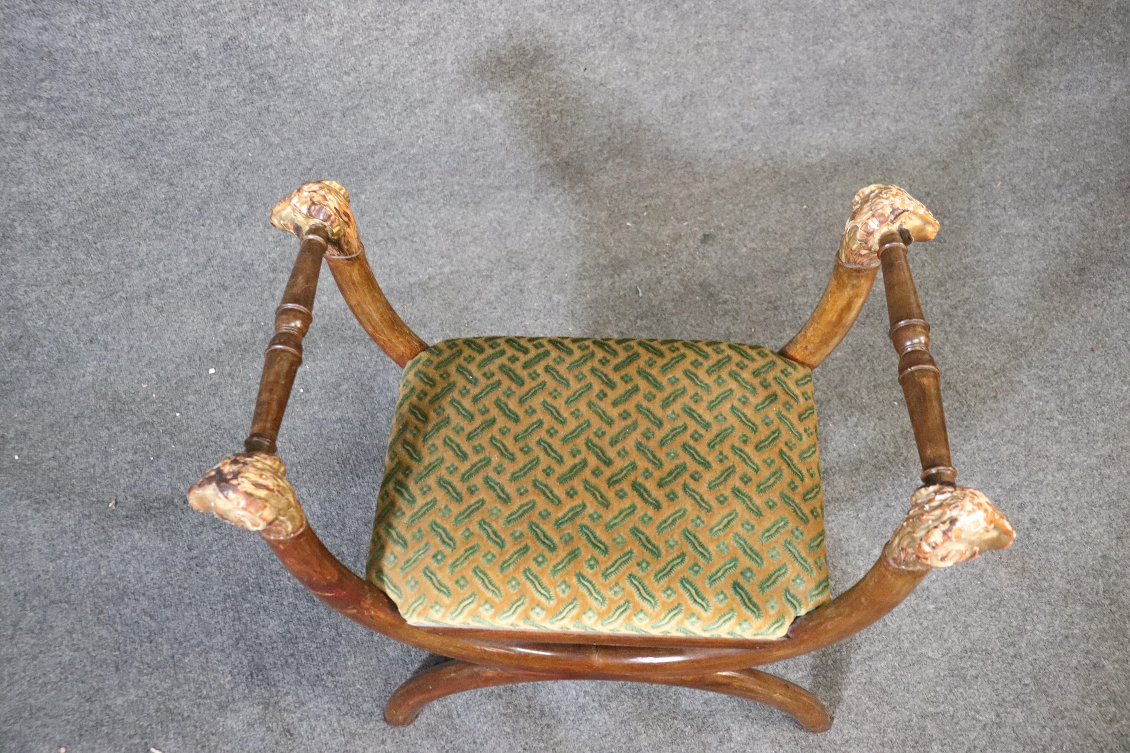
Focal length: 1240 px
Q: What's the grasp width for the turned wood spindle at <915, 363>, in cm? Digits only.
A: 3.2
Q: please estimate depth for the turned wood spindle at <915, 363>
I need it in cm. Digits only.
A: 115.2
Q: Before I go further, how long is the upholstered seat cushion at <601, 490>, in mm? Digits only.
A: 448
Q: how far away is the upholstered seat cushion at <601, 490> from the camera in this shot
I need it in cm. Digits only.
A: 126.0
